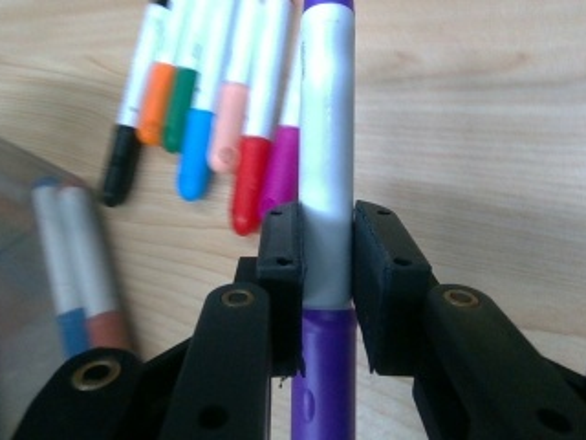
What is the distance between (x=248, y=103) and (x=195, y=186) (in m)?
0.050

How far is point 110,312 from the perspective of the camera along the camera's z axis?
205 millimetres

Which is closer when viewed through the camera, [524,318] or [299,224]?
[299,224]

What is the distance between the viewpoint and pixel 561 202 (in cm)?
15.3

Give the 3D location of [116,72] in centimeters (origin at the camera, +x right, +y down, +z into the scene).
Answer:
(-11.8, -9.9, 26.3)

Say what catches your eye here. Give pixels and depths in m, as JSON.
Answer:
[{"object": "purple-capped marker", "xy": [326, 138], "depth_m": 0.098}]

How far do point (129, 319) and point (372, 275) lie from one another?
0.175 metres

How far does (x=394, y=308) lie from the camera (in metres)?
0.076

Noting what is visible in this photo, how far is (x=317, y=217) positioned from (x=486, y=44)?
135mm

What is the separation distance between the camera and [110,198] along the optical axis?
22.3 centimetres

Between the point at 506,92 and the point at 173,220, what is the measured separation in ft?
0.567

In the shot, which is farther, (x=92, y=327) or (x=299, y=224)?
(x=92, y=327)

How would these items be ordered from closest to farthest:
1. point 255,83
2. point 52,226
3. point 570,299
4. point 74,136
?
1. point 570,299
2. point 255,83
3. point 52,226
4. point 74,136

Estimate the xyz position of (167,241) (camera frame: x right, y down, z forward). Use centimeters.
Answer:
(-6.9, 1.2, 21.7)

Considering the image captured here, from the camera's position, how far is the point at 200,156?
204 millimetres

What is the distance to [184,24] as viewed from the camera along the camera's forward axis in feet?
0.761

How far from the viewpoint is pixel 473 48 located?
17.8 cm

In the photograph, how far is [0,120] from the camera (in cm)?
30.1
